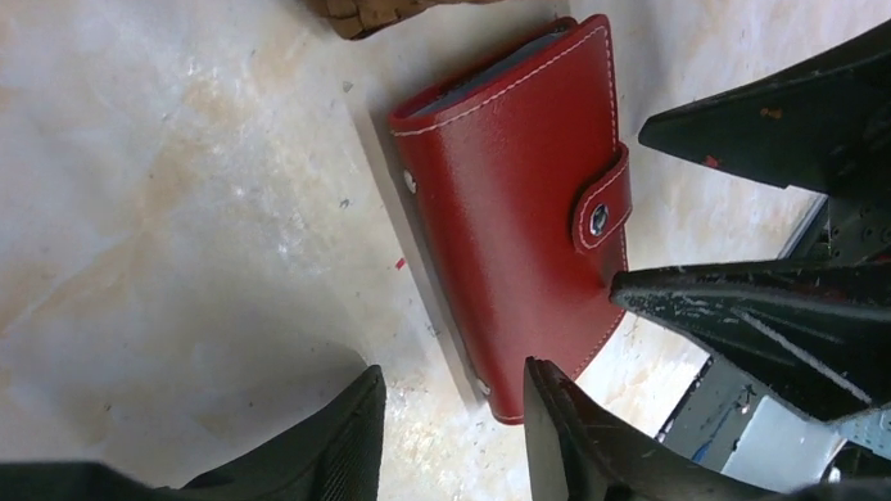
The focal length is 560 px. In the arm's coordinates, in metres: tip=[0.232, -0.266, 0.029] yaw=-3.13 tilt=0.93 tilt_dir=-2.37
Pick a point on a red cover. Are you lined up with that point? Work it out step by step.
Red cover: at (514, 153)
Spot straight below the gripper: (416, 355)
Offset right in the picture ≈ 0.014 m
Offset up in the picture ≈ 0.057 m
Picture right, in the arm's axes = (cos(yaw), sin(yaw)) = (cos(-3.13), sin(-3.13)) = (-1.000, -0.012)
Picture up, in the arm's axes = (-sin(yaw), cos(yaw)) = (0.012, -1.000)
Move = offset right * picture right + offset up * picture up = 0.014 * (-1.000, -0.012) + 0.057 * (0.012, -1.000) = (-0.013, -0.057) m
Goal = tip + move = (0.232, -0.266) + (-0.013, -0.057) = (0.219, -0.323) m
Distance to move = sqrt((-0.013)^2 + (-0.057)^2) = 0.058 m
Lined up (within 0.02 m)? 0.058 >= 0.02, so no
